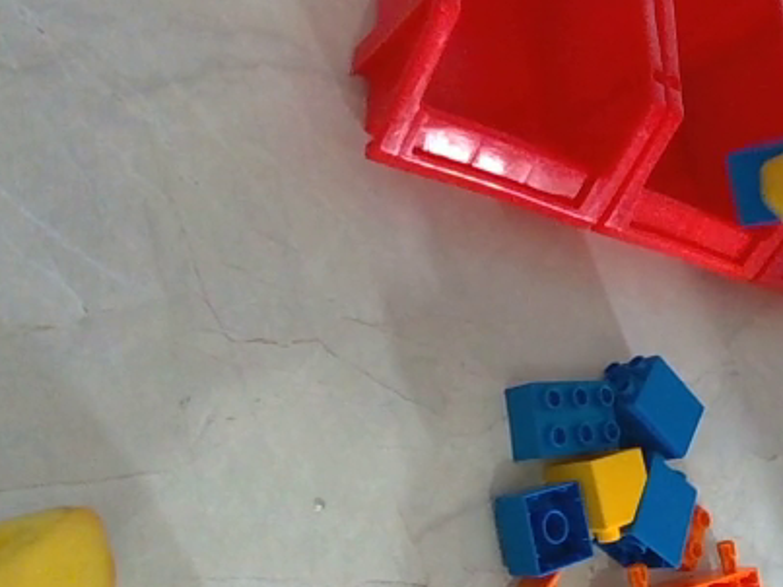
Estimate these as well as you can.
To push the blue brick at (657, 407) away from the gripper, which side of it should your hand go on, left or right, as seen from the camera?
Left
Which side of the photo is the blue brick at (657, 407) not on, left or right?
Left
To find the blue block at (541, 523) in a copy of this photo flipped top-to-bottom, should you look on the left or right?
Right
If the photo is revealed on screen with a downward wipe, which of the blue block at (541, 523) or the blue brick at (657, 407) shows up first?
The blue brick
